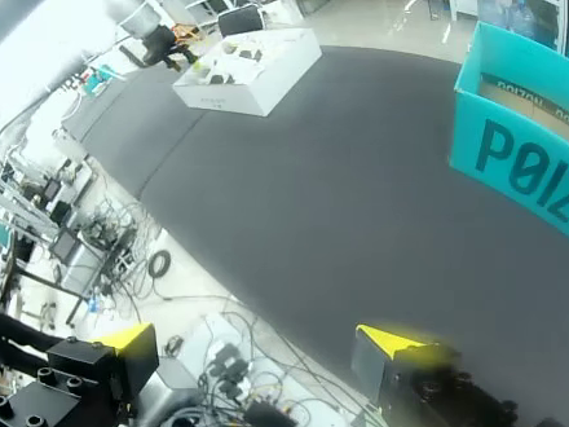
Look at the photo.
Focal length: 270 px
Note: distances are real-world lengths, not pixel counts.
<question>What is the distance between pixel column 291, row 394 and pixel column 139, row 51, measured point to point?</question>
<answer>5417 mm.</answer>
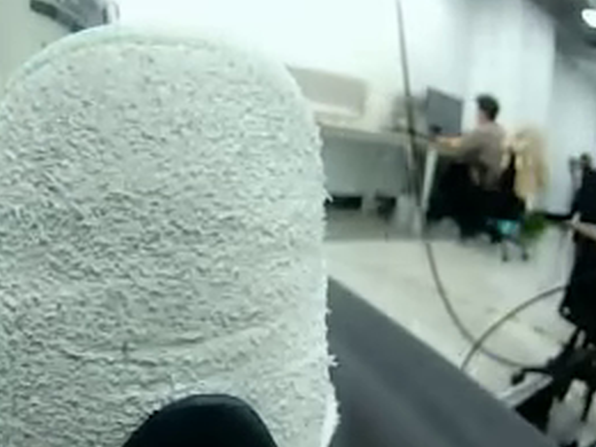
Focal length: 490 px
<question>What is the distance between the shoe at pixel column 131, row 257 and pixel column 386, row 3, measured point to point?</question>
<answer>4477 mm.</answer>
